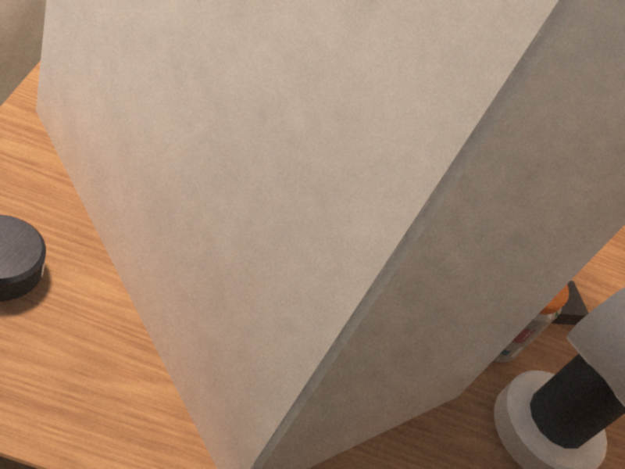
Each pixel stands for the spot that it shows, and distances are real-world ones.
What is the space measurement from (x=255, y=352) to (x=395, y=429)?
25.7cm

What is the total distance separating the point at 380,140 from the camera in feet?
1.285

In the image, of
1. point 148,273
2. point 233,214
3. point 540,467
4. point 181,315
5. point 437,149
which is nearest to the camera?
point 437,149

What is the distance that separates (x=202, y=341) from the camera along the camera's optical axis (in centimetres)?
62.2

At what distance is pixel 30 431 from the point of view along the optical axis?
617 millimetres

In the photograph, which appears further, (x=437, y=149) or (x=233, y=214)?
(x=233, y=214)

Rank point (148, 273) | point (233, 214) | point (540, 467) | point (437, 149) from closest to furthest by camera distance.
1. point (437, 149)
2. point (233, 214)
3. point (148, 273)
4. point (540, 467)

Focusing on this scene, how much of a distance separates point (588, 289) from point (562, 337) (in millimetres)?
116

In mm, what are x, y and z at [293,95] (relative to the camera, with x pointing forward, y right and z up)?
(446, -12, 85)

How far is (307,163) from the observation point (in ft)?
1.473

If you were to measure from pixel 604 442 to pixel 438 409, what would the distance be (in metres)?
0.182

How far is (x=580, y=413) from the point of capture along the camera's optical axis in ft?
2.359

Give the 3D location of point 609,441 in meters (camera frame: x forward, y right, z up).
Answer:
(0.833, 0.340, -0.236)

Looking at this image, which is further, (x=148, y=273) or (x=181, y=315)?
(x=148, y=273)

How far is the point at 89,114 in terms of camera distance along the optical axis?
2.385ft

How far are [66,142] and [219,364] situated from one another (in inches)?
13.54

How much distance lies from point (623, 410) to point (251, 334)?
0.391 m

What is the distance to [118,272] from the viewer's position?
0.752 metres

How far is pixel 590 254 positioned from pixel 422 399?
216 mm

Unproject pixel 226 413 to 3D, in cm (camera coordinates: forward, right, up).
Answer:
(61.2, -7.2, -15.0)

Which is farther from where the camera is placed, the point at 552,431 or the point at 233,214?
the point at 552,431

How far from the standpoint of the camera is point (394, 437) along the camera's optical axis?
0.737m

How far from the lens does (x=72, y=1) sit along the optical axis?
2.307ft
